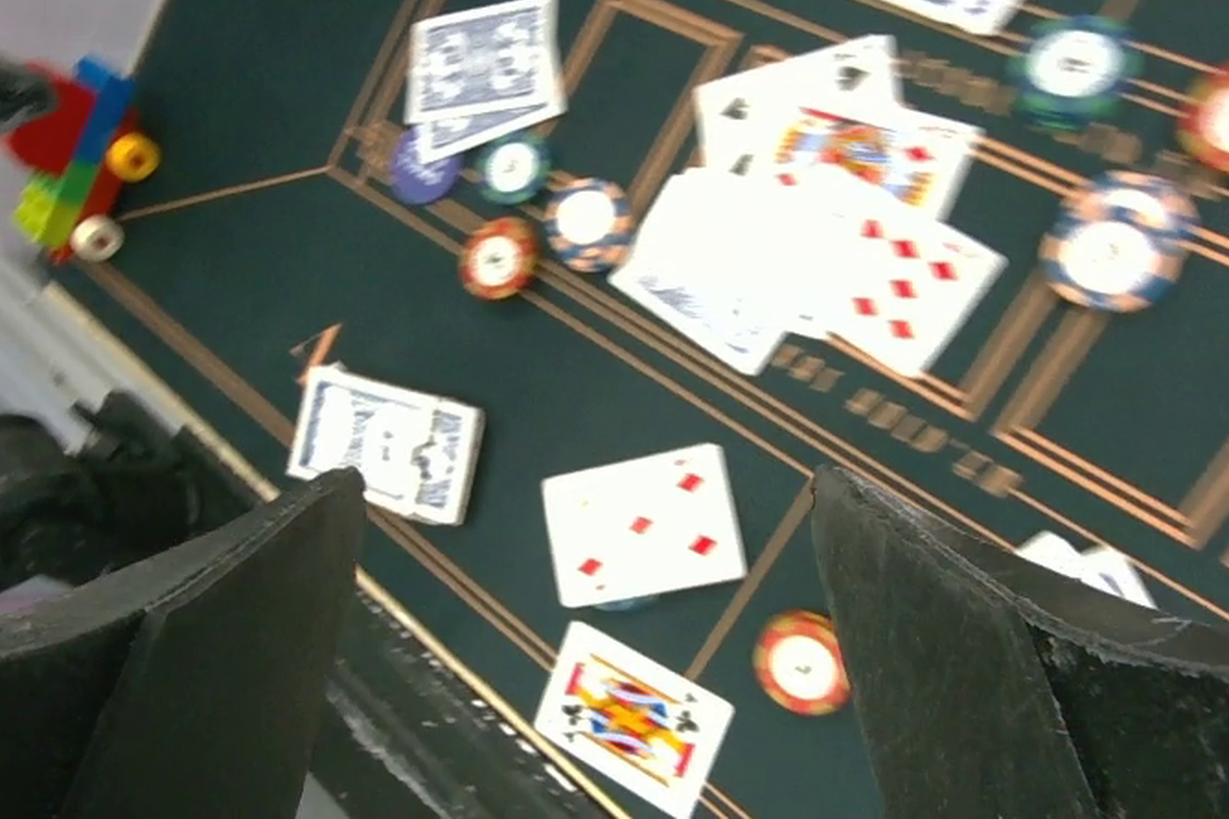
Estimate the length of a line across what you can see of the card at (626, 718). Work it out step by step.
Real size ≈ 9.0 cm
Edge pixels: (550, 676), (711, 765)
Size in pixels = √((711 - 550)² + (765 - 676)²) = 184 px
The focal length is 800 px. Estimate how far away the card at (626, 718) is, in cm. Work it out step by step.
Distance = focal length · real size / size in pixels = 800 · 9.0 / 184 = 39.1 cm
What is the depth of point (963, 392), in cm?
33.8
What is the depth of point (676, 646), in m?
0.38
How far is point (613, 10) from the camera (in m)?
0.42
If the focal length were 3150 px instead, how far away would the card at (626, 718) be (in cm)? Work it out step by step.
Distance = focal length · real size / size in pixels = 3150 · 9.0 / 184 = 154.1 cm
